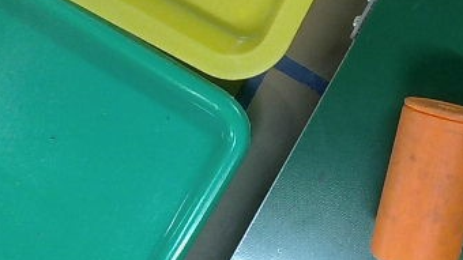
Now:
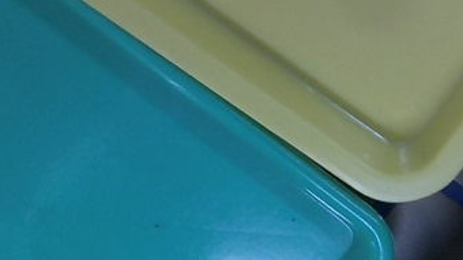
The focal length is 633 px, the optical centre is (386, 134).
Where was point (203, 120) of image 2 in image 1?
[77, 38]
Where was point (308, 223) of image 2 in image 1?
[180, 118]
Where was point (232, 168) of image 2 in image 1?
[107, 77]
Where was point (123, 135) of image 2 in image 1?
[12, 60]
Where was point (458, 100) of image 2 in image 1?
out of view
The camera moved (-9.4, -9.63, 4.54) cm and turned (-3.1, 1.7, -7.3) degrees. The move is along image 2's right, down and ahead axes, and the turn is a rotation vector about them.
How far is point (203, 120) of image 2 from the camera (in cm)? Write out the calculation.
In image 1: (77, 38)
Lens distortion: small
Without the rotation = (77, 38) rotated by (3.1, -1.7, 7.3) degrees = (67, -40)
Disparity in y = -40 - 120 = -160 px
Pixels from centre = -40 - 134 = -174 px
Depth = (focal length * move down - pixels from centre * move ahead) / disparity = (633 * (-9.63) - (-174) * 4.54) / (-160) = (-6095.79 - (-789.96)) / (-160) = -5305.83 / (-160) = 33.2 cm
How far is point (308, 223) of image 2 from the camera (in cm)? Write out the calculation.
In image 1: (180, 118)
Lens distortion: small
Without the rotation = (180, 118) rotated by (3.1, -1.7, 7.3) degrees = (164, 56)
Disparity in y = 56 - 223 = -167 px
Pixels from centre = 56 - 134 = -78 px
Depth = (focal length * move down - pixels from centre * move ahead) / disparity = (633 * (-9.63) - (-78) * 4.54) / (-167) = (-6095.79 - (-354.12)) / (-167) = -5741.67 / (-167) = 34.4 cm
